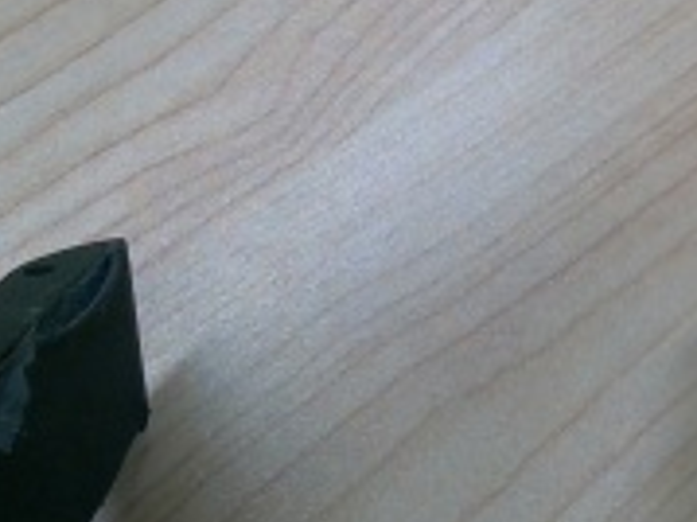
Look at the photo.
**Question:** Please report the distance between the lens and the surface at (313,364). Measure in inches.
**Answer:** 4.1

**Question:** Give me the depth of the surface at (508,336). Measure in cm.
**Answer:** 10.4

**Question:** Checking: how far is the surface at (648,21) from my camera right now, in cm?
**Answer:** 12.6

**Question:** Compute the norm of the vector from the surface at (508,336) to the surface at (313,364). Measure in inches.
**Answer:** 1.0

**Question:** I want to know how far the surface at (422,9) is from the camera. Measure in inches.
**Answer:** 5.1

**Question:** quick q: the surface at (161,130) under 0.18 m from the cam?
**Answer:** yes

